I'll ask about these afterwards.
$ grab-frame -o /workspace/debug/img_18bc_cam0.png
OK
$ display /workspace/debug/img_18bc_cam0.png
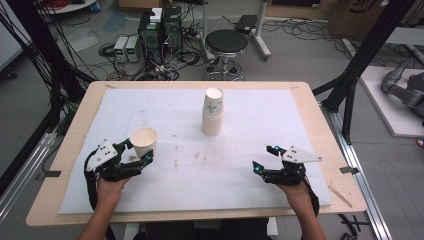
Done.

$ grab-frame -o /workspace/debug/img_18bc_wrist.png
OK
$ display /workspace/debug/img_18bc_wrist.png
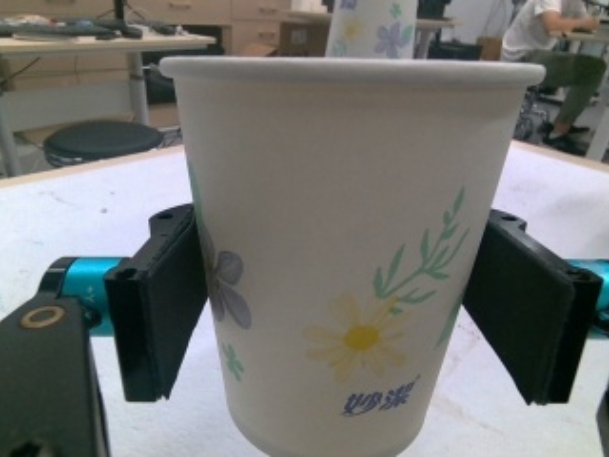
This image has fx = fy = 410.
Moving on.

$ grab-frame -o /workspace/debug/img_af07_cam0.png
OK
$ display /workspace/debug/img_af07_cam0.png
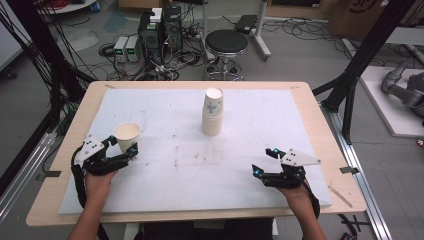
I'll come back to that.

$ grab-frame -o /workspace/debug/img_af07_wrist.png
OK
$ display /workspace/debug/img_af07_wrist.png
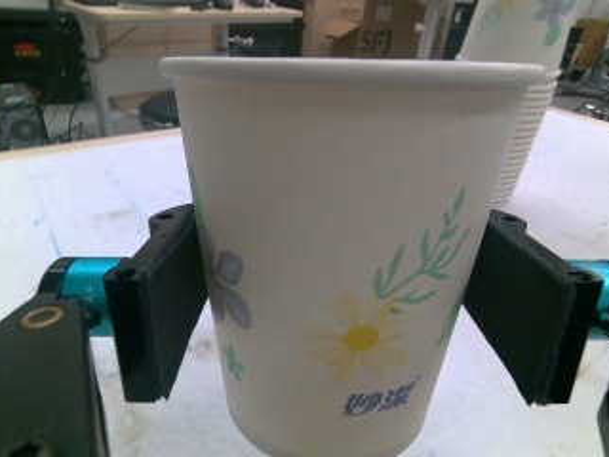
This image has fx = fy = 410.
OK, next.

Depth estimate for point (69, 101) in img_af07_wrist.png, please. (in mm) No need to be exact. about 2065mm
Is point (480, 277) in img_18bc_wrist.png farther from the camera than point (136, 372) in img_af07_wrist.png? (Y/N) Y
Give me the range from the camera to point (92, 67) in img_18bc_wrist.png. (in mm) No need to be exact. about 1842mm
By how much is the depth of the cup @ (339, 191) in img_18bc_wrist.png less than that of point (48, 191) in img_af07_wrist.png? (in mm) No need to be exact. 231mm
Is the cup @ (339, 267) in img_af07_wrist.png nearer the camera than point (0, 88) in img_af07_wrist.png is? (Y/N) Y
